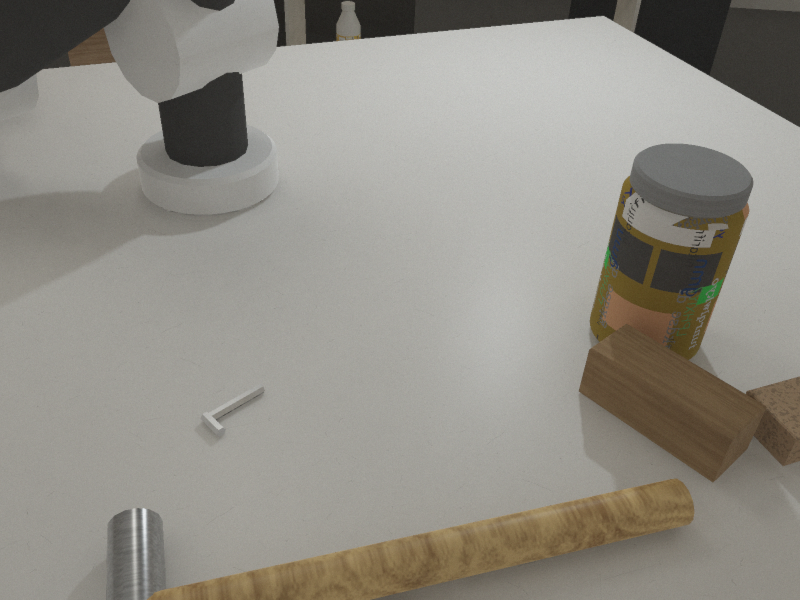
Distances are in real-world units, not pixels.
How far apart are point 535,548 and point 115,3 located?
0.466 meters

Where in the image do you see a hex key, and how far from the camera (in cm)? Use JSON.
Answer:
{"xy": [229, 407], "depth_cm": 47.3}

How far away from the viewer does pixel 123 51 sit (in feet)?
1.963

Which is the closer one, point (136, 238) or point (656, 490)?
point (656, 490)

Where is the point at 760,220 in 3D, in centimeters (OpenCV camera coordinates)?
(31.7, -7.0, 68.3)

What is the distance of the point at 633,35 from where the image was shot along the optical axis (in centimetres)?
105.7

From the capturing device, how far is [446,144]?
0.775 metres

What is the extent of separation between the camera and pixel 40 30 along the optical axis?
1.833 feet

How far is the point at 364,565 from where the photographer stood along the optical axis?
0.368 metres

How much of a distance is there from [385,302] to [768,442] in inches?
10.50

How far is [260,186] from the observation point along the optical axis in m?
0.660

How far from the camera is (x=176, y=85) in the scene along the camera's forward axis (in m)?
0.575

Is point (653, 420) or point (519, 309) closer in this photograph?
point (653, 420)

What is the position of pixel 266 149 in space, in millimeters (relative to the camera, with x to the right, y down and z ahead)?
(-116, -131, 676)

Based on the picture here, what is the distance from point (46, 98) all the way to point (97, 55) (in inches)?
32.61

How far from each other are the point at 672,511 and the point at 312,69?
26.85 inches

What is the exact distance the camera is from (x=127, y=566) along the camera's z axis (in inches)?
14.20

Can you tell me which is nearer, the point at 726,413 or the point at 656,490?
the point at 656,490
